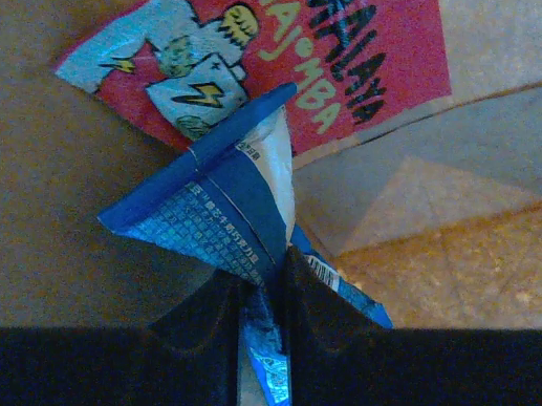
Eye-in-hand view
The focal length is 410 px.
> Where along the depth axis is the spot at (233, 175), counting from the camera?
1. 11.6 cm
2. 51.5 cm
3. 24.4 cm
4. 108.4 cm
1.
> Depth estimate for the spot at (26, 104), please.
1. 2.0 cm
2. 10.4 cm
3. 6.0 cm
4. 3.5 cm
2.
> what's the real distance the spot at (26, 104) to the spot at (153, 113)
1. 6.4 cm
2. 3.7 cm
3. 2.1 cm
2.
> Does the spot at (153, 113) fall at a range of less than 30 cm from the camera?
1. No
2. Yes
2.
